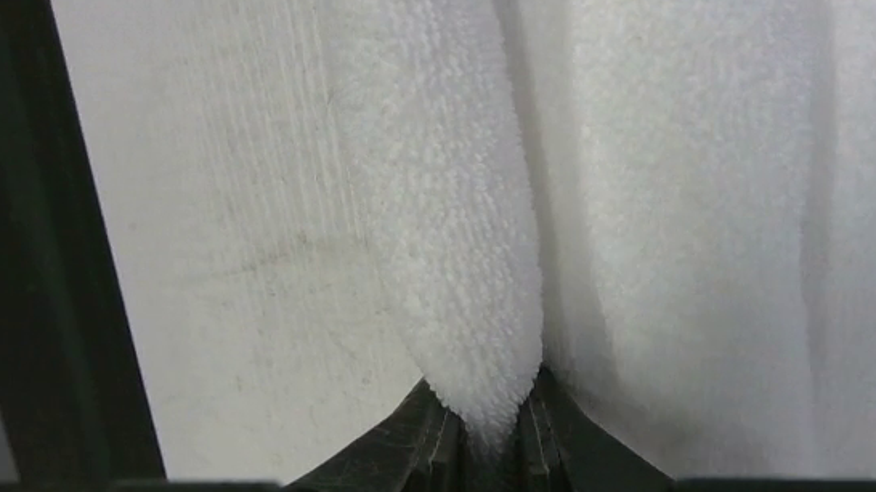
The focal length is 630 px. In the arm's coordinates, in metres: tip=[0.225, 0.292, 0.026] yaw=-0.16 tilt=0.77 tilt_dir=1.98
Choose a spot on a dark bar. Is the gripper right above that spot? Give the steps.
Dark bar: pixel (58, 353)
Spot straight below the gripper: (520, 343)
Gap right in the image ≈ -0.236 m
Gap up in the image ≈ -0.043 m
Image right, in the arm's axes = (cos(yaw), sin(yaw)) = (cos(-0.16), sin(-0.16)) = (0.987, -0.159)
Image up, in the arm's axes = (-sin(yaw), cos(yaw)) = (0.159, 0.987)
Move = gap right × image right + gap up × image up = -0.236 × (0.987, -0.159) + (-0.043) × (0.159, 0.987) = (-0.240, -0.005) m
Target = tip + move = (0.225, 0.292) + (-0.240, -0.005) = (-0.015, 0.287) m
Distance to move = √((-0.240)² + (-0.005)²) = 0.240 m
Lined up (within 0.02 m)? 0.240 ≥ 0.02, so no
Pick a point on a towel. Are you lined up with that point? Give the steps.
Towel: pixel (679, 156)
Spot straight below the gripper: (520, 343)
Gap right in the image ≈ 0.042 m
Gap up in the image ≈ 0.050 m
Image right, in the arm's axes = (cos(yaw), sin(yaw)) = (cos(-0.16), sin(-0.16)) = (0.987, -0.159)
Image up, in the arm's axes = (-sin(yaw), cos(yaw)) = (0.159, 0.987)
Move = gap right × image right + gap up × image up = 0.042 × (0.987, -0.159) + 0.050 × (0.159, 0.987) = (0.049, 0.043) m
Target = tip + move = (0.225, 0.292) + (0.049, 0.043) = (0.274, 0.335) m
Distance to move = √(0.049² + 0.043²) = 0.065 m
Lined up (within 0.02 m)? 0.065 ≥ 0.02, so no
